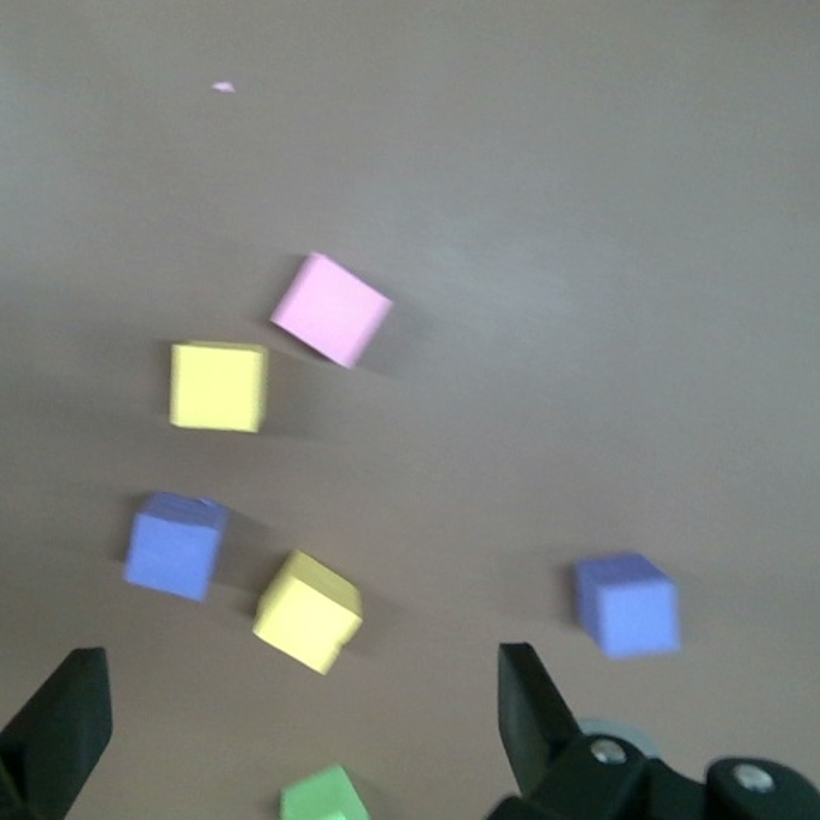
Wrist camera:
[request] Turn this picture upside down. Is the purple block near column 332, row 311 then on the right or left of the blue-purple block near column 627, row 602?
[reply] right
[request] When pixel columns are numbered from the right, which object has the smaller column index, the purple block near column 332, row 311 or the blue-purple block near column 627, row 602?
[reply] the blue-purple block
